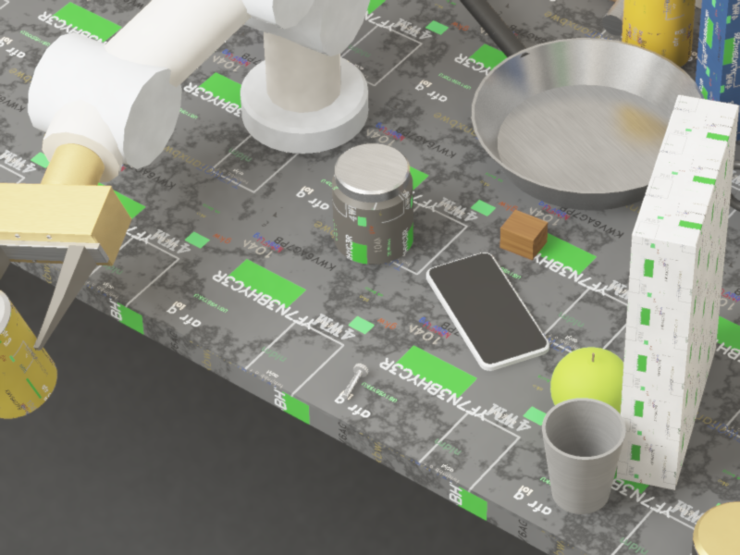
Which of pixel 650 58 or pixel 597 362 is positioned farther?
pixel 650 58

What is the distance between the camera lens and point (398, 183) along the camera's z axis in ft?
9.04

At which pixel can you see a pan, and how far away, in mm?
(575, 115), 2966 mm

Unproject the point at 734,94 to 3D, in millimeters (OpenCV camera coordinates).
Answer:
(368, -184, 2891)

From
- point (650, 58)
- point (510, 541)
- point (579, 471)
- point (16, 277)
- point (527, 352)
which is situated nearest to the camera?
point (579, 471)

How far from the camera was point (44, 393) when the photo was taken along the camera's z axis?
2.59 m

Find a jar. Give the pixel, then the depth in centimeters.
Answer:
(373,203), 275.8 centimeters

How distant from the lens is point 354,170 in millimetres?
2769

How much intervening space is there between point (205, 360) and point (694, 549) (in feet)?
1.72

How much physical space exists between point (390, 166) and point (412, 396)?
236 mm

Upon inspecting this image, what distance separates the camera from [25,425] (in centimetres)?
359.8

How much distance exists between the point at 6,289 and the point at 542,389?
4.135 feet

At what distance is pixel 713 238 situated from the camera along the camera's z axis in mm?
2514

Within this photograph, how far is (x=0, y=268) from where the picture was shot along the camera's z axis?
2.65 m

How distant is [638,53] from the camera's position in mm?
2978

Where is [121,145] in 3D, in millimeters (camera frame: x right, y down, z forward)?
(-232, -123, 2681)

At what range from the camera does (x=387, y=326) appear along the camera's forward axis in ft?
9.04

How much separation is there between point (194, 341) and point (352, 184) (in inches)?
8.43
